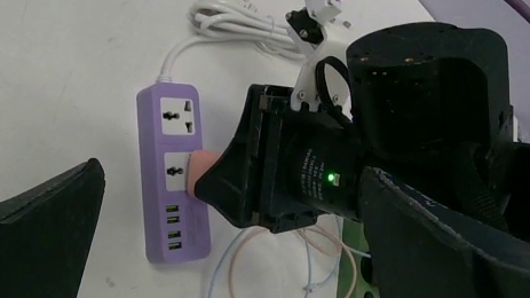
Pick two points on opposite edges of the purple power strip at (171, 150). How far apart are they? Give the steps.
Real size ≈ 15.7 cm
Edges: (167, 83), (179, 263)
Size in pixels = √((179 - 167)² + (263 - 83)²) = 180 px
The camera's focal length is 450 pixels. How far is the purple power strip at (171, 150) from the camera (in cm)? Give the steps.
Distance from the camera = focal length · real size / size in pixels = 450 · 15.7 / 180 = 39.2 cm
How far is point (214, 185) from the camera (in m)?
0.35
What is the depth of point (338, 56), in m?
0.29
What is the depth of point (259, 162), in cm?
30.9
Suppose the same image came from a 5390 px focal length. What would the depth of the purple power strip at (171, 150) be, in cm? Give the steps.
Distance from the camera = focal length · real size / size in pixels = 5390 · 15.7 / 180 = 470.1 cm
